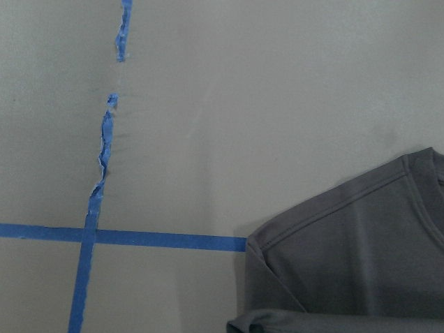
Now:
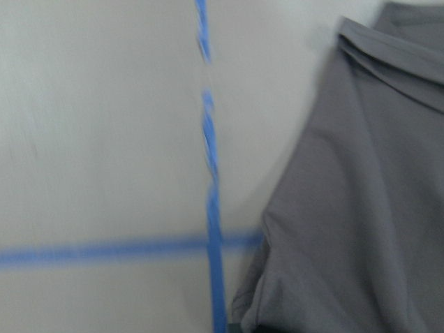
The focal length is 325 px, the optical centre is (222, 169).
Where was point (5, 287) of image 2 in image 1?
out of view
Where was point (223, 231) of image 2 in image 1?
[101, 230]
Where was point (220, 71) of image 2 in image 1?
[131, 72]
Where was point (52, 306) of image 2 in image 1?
out of view
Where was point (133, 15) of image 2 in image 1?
[58, 0]
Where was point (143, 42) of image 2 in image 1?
[62, 30]
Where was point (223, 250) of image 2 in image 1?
[97, 248]
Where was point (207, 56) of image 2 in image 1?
[122, 54]
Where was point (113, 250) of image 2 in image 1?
out of view
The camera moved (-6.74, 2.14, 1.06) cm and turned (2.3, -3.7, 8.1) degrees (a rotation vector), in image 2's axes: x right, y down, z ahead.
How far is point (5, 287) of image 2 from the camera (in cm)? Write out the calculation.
In image 1: out of view, so can't triangulate
Depth by eye ≈ 24.0 cm
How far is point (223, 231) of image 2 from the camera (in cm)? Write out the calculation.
In image 1: (101, 230)
Lens distortion: small
Corrected for the turn = (101, 230) rotated by (-2.3, 3.7, -8.1) degrees = (134, 257)
Shift in x = 134 − 223 = -89 px
Pixels from centre = 134 − 222 = -88 px
Depth = (focal length × move right − pixels from centre × move ahead) ÷ shift = (325 × (-6.74) − (-88) × 1.06) ÷ (-89) = (-2190.5 − (-93.28)) ÷ (-89) = -2097.22 ÷ (-89) = 23.6 cm
